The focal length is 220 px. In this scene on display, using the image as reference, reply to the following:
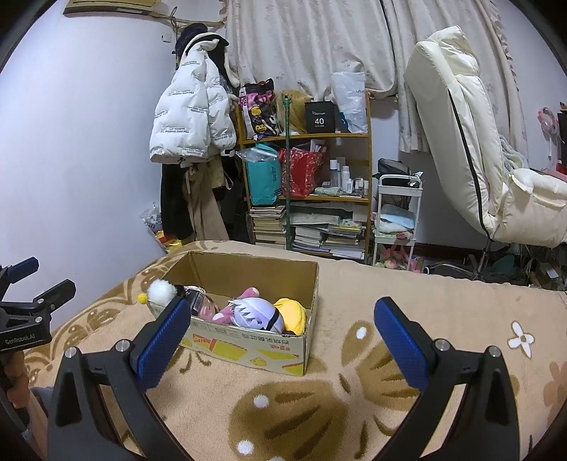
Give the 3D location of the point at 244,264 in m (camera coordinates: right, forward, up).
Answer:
(-0.066, 0.368, -0.050)

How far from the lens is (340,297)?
415 mm

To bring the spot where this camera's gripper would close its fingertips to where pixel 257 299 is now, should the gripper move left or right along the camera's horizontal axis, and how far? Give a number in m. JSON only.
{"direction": "left", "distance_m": 0.033}

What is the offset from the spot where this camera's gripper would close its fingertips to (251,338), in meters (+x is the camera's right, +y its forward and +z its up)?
(-0.038, 0.107, -0.085)

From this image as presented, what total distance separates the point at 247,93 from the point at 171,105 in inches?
14.93

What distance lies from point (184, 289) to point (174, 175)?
3.168 feet

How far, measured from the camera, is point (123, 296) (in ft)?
1.47

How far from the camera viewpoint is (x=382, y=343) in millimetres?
297

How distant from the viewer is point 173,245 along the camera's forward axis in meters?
1.22

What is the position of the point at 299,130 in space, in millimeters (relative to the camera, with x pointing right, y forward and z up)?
(84, 1039, 540)

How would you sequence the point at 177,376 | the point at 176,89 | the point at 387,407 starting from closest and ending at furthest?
1. the point at 387,407
2. the point at 177,376
3. the point at 176,89

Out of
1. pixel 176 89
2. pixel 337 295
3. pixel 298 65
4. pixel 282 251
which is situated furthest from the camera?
pixel 298 65

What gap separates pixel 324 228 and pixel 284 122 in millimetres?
606

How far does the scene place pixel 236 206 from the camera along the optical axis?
1333 mm

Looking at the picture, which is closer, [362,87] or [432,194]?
[362,87]

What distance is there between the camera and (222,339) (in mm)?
255

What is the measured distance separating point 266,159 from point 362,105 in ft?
1.81

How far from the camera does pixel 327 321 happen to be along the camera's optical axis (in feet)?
1.19

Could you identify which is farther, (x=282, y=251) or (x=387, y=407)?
(x=282, y=251)

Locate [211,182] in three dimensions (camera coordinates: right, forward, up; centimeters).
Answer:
(-41.5, 119.2, 30.7)

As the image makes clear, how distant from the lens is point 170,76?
111.2 cm

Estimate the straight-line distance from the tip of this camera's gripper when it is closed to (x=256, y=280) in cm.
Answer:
25.6

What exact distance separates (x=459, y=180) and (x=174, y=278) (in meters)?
0.87

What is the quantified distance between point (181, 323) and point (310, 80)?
1.33 metres

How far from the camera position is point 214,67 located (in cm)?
90.1

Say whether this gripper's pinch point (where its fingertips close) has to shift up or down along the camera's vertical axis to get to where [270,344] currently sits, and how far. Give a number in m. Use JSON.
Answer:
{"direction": "down", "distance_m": 0.091}

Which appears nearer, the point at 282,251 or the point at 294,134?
the point at 282,251
